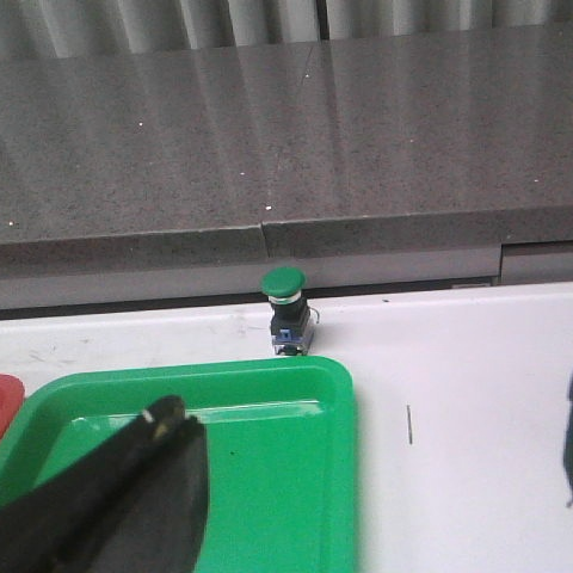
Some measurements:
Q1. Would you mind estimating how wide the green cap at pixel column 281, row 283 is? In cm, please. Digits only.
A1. 3.6

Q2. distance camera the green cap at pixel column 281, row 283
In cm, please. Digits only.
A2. 49.6

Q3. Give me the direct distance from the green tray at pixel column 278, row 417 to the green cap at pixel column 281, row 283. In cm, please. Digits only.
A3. 10.9

